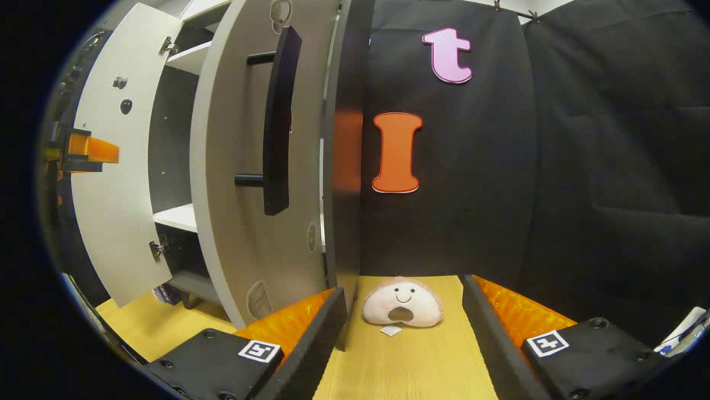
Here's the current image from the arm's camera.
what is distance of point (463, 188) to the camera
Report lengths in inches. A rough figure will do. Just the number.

32

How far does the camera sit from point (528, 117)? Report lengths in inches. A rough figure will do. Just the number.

29

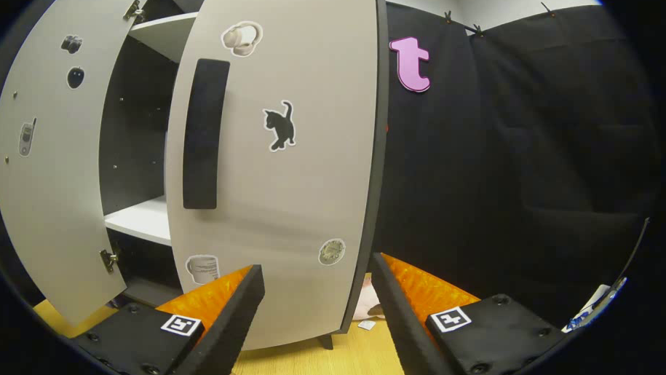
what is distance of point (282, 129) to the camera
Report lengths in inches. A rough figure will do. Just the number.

10

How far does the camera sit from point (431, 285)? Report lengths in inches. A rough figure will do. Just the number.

4

